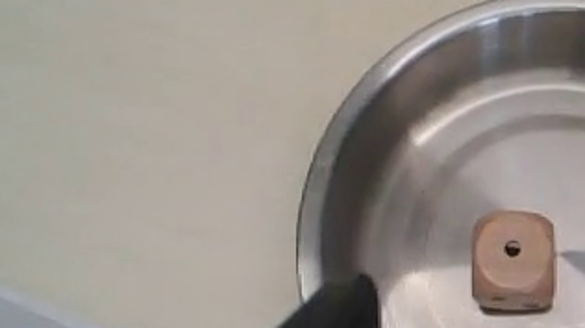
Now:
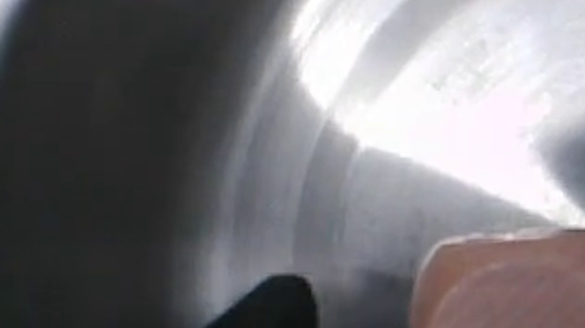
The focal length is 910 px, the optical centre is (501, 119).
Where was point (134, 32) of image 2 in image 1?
[381, 127]
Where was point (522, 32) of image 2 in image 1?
[512, 157]
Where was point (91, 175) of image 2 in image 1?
[357, 175]
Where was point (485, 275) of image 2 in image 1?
[503, 216]
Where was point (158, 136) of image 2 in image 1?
[373, 170]
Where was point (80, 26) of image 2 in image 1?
[372, 120]
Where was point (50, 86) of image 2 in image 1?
[359, 137]
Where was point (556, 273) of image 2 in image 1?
[527, 218]
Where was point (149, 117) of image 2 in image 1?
[374, 161]
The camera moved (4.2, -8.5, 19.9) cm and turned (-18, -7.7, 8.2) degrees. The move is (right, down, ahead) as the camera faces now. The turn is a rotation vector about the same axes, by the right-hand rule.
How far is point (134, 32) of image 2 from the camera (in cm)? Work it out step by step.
Match in image 1: (381, 127)
Lens distortion: small
Corrected for the turn = (381, 127) rotated by (18, 7.7, -8.2) degrees = (483, -157)
Parallax in x = 483 - 134 = 349 px
Pixels from centre = 483 - 501 = -18 px
Depth = (focal length × move right - pixels from centre × move ahead) / parallax = (910 × 4.2 - (-18) × 19.9) / 349 = (3822 - (-358.2)) / 349 = 4180.2 / 349 = 12.0 cm
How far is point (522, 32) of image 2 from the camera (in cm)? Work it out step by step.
Match in image 1: (512, 157)
Lens distortion: small
Corrected for the turn = (512, 157) rotated by (18, 7.7, -8.2) degrees = (623, -147)
Parallax in y = -147 - 32 = -179 px
Pixels from centre = -147 - 119 = -266 px
Depth = (focal length × move down - pixels from centre × move ahead) / parallax = (910 × (-8.5) - (-266) × 19.9) / (-179) = (-7735 - (-5293.4)) / (-179) = -2441.6 / (-179) = 13.6 cm
